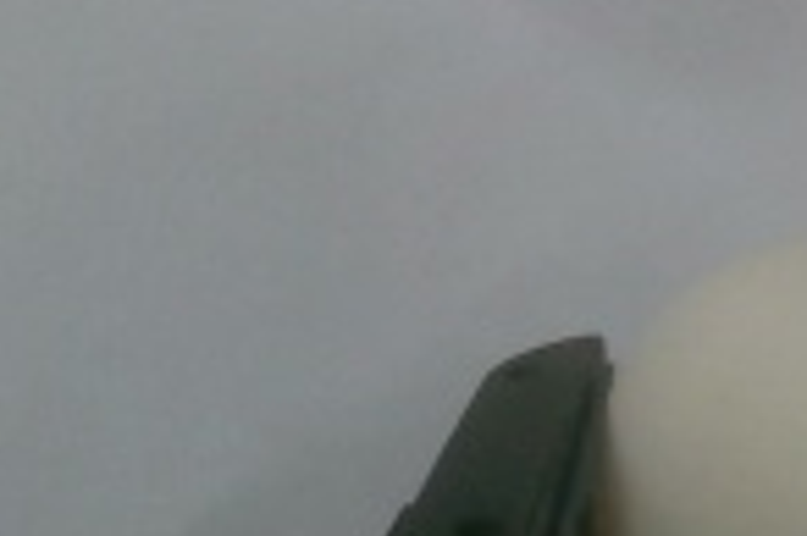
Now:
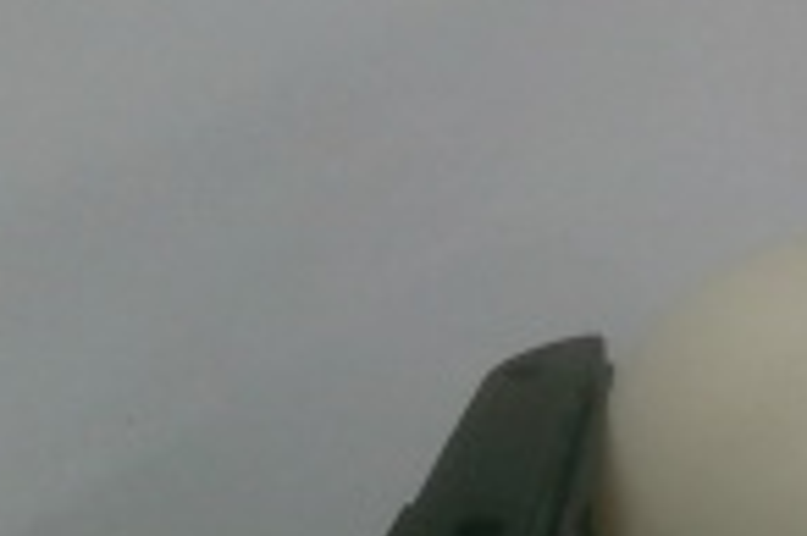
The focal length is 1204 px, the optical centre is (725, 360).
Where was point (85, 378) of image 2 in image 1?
out of view
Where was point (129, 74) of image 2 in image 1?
out of view
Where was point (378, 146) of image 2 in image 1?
out of view
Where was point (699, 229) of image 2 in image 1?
[53, 403]
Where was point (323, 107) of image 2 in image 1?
out of view
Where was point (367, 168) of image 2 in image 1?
out of view
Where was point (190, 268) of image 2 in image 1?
out of view
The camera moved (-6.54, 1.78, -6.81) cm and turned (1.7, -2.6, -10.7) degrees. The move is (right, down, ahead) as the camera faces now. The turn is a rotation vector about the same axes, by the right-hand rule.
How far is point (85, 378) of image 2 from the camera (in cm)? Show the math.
Match in image 1: out of view, so can't triangulate
Estimated depth: about 17.1 cm
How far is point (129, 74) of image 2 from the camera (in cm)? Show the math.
Match in image 1: out of view, so can't triangulate
Estimated depth: about 20.0 cm
